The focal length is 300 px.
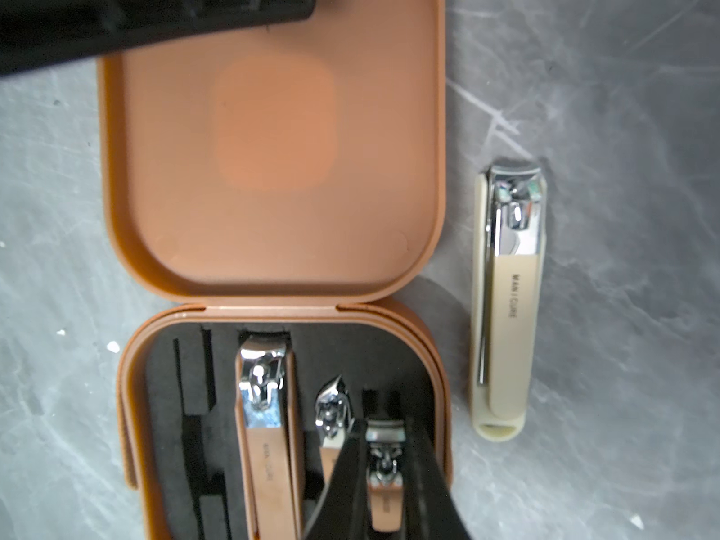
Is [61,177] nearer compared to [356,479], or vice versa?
[356,479]

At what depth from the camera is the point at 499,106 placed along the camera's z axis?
9.6cm

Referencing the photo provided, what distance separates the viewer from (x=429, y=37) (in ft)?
0.28

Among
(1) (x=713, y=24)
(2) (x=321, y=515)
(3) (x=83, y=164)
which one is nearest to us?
(2) (x=321, y=515)

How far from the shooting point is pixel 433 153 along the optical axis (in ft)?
0.29

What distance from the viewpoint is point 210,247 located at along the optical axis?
0.318 ft

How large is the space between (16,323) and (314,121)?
144 mm

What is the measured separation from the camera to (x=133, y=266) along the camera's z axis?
0.317ft

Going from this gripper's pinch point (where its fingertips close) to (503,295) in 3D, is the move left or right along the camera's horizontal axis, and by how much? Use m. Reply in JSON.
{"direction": "right", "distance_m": 0.043}

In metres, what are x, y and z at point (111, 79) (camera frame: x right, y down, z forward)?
(-0.074, -0.053, 0.091)

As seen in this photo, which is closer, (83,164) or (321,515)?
(321,515)

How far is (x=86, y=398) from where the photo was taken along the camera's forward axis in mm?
129

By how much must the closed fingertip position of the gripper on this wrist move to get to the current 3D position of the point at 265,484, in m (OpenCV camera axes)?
(-0.035, 0.018, 0.008)

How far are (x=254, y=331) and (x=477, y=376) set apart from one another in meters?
0.08

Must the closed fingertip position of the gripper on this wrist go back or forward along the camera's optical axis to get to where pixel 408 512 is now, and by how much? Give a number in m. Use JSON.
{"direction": "back", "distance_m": 0.033}

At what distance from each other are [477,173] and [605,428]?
0.10 m

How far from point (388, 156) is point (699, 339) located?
0.403 ft

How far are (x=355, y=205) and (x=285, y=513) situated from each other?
0.328 ft

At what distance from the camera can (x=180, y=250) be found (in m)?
0.10

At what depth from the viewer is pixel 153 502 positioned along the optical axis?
0.11 metres

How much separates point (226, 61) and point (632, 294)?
0.15 metres

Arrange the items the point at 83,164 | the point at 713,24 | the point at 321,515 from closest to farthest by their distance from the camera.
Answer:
the point at 321,515
the point at 713,24
the point at 83,164

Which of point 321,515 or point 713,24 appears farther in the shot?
point 713,24

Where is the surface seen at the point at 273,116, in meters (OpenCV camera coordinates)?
(-0.025, -0.042, 0.089)

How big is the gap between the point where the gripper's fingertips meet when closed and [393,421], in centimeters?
1.3

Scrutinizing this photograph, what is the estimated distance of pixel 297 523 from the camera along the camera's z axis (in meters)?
0.11

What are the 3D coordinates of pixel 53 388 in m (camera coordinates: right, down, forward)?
(-0.127, 0.045, 0.129)
